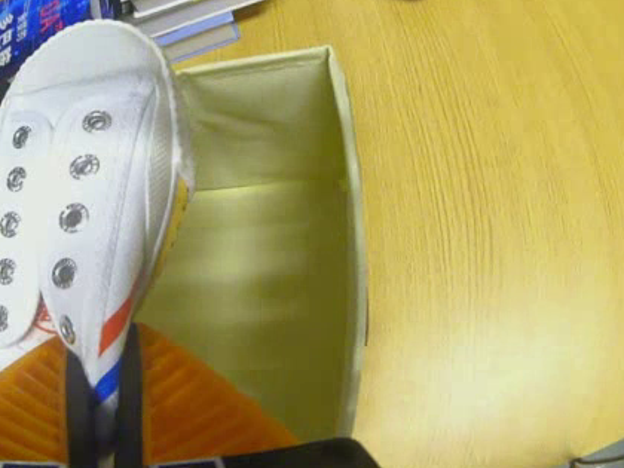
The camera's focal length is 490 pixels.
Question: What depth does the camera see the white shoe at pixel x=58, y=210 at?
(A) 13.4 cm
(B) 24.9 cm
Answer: A

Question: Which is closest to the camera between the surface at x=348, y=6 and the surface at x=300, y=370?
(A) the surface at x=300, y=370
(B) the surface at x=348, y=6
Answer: A

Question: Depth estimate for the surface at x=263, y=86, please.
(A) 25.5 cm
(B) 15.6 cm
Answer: A

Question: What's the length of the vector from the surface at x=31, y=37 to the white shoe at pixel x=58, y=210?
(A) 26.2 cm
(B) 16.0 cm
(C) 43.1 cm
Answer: C

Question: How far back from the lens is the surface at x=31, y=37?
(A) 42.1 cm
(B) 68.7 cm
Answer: A

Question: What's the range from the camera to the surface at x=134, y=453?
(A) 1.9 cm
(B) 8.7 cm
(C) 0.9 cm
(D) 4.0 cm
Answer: B

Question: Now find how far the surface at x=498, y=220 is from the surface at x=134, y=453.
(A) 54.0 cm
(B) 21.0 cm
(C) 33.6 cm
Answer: C

